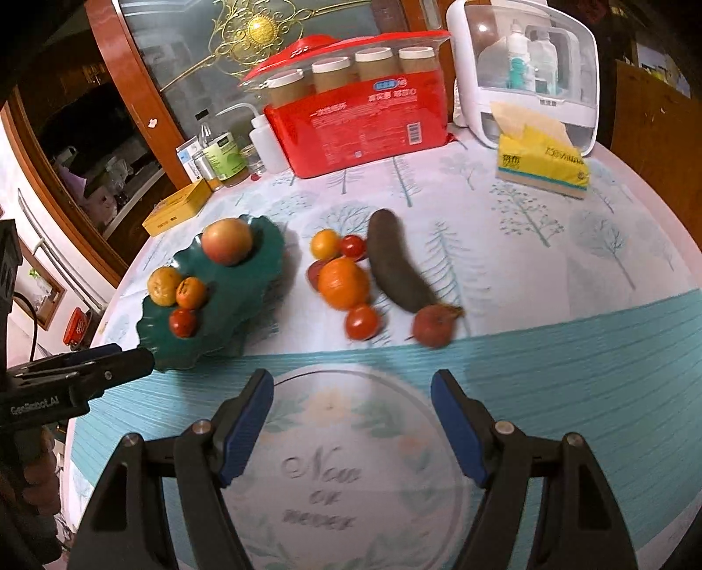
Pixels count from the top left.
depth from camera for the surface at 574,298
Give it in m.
0.185 metres.
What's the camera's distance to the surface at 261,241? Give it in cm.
33.2 centimetres.
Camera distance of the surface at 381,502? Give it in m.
0.143 metres.
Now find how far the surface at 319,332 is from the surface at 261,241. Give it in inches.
6.6 inches.
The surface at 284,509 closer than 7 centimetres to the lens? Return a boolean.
False
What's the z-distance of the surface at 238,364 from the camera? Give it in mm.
240 millimetres.
